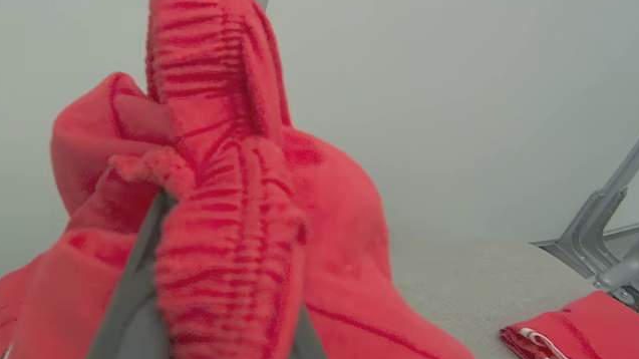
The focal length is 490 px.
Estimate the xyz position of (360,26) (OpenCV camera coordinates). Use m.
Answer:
(0.056, -0.218, 0.712)

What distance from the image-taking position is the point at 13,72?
19.65 inches

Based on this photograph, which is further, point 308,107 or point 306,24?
point 308,107

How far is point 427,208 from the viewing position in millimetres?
1066

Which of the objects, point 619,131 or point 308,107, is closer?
point 308,107

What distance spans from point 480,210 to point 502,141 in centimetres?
18.4

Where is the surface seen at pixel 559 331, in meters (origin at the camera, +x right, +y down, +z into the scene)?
(0.255, 0.164, 0.597)

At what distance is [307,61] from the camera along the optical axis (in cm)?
70.4

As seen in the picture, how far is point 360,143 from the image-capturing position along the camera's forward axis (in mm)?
857

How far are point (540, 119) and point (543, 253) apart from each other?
0.35 metres

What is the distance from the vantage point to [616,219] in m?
1.44

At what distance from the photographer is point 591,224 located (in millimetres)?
1399

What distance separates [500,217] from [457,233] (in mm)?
119

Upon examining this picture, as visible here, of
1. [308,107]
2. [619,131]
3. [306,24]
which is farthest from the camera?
[619,131]

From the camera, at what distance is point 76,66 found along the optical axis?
53.3cm

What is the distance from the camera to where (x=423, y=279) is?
65.7 cm

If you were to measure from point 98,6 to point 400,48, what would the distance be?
1.478ft

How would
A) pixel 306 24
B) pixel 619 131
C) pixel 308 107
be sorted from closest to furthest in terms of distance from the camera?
1. pixel 306 24
2. pixel 308 107
3. pixel 619 131

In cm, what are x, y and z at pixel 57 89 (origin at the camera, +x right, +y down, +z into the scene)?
(-31.1, -10.8, 53.7)

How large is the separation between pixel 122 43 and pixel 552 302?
624 millimetres

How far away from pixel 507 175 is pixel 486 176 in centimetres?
6.2

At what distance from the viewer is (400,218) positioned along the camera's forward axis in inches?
41.17
